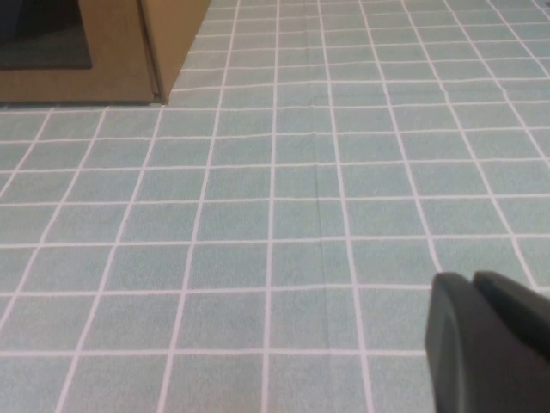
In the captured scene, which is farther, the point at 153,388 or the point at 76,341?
the point at 76,341

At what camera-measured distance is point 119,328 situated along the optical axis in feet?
0.887

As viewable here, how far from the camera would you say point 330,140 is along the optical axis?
0.392 metres

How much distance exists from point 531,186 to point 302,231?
0.154 metres

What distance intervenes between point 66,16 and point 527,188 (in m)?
0.356

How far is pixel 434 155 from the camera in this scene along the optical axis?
37.1cm

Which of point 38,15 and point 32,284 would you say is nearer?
point 32,284

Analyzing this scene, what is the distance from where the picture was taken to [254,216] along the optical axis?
331 millimetres

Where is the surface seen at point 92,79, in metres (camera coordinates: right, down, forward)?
(-0.144, -0.114, 0.430)

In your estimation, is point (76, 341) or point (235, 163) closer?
point (76, 341)

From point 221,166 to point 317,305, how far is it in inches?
5.65

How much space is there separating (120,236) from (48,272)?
4.6 centimetres

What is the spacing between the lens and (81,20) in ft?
1.321

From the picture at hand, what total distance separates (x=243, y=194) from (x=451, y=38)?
1.003 feet

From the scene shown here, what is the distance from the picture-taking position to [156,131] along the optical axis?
0.414 metres

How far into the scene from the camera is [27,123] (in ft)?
1.413

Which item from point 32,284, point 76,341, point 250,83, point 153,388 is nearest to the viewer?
point 153,388

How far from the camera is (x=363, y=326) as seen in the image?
26.4 cm

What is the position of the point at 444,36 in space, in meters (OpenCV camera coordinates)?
(0.176, -0.181, 0.521)

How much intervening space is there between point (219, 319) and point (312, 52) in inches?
12.87

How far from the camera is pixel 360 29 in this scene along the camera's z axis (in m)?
0.544

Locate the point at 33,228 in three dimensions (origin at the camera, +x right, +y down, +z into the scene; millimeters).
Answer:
(-149, 7, 333)

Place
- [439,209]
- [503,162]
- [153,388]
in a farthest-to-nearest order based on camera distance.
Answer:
1. [503,162]
2. [439,209]
3. [153,388]
